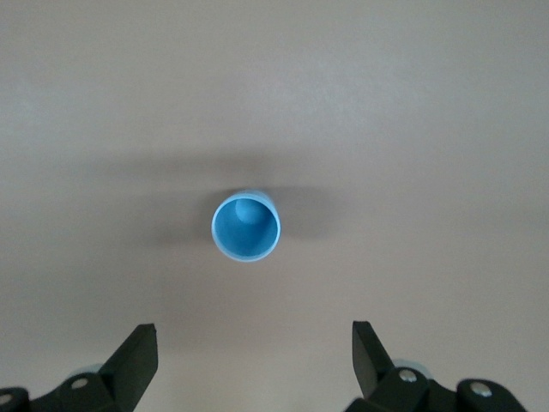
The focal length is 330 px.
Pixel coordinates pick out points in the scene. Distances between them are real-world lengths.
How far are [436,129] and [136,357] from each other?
0.441 m

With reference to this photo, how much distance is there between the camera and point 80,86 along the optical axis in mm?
434

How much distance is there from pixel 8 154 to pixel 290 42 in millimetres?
415

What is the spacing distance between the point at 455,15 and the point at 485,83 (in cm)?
9.4

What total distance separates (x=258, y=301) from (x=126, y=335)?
219mm

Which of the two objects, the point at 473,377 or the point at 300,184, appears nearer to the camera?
the point at 300,184

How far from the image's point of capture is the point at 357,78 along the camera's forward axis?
1.397 ft

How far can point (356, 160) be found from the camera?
451 millimetres

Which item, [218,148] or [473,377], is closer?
[218,148]

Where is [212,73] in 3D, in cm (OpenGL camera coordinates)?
(-8.3, 17.3, -42.8)

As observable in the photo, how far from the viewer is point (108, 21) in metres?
0.414

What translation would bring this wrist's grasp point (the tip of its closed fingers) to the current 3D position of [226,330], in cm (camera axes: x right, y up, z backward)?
(-6.7, -13.2, -35.3)

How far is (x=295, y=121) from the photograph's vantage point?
44.0 centimetres

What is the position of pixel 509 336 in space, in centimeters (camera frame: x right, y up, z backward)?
(36.2, -20.2, -51.2)

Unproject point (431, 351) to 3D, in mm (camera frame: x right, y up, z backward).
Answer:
(244, -228, -520)

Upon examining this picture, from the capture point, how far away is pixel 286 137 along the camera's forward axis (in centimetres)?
44.6

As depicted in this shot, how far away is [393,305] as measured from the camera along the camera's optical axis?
502 mm

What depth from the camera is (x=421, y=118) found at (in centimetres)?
43.6

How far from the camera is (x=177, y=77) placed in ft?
1.409

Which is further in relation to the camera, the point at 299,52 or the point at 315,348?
the point at 315,348

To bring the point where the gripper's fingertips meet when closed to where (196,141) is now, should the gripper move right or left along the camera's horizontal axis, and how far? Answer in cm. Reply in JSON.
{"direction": "left", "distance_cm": 9.8}

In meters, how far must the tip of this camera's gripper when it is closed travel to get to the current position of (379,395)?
0.081

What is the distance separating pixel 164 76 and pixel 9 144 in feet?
0.784

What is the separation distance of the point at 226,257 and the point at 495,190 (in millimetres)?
391

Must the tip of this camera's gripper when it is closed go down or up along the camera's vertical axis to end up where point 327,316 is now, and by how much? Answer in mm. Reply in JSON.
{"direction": "down", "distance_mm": 107}
